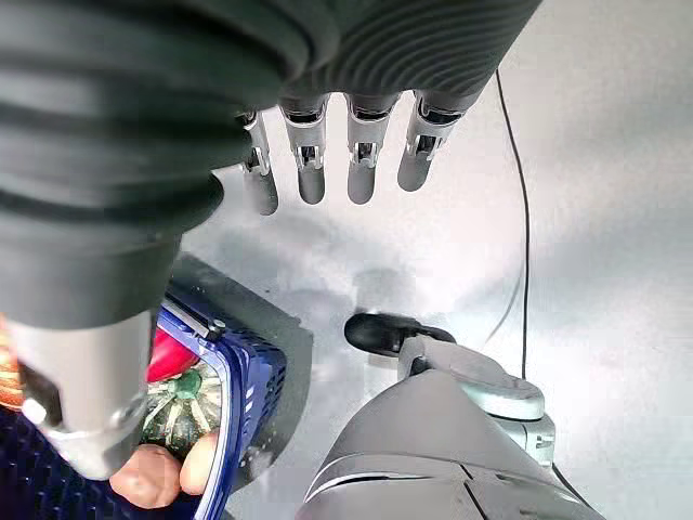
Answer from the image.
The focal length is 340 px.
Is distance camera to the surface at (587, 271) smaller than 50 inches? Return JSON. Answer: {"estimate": true}
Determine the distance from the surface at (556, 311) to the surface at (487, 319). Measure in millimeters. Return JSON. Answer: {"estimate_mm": 106}
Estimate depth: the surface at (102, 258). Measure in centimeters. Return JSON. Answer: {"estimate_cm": 5.3}
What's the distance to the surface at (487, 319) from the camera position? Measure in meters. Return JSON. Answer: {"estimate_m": 0.576}
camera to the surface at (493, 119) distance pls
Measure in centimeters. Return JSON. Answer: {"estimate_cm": 56.7}
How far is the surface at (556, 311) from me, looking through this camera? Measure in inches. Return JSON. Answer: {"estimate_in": 22.1}
